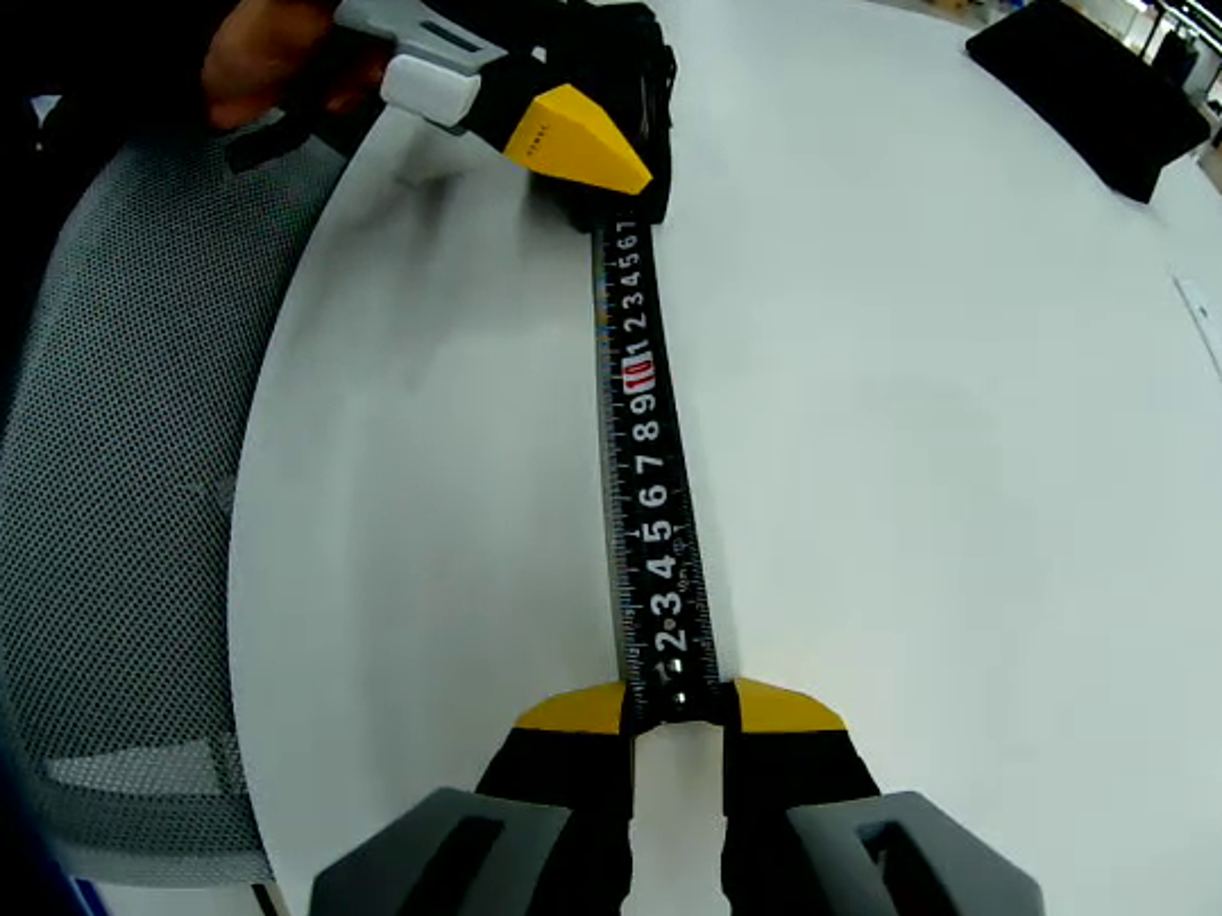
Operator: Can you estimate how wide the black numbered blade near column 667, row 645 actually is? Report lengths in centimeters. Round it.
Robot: 2 centimeters
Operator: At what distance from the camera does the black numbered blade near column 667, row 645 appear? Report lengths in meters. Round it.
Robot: 0.11 meters
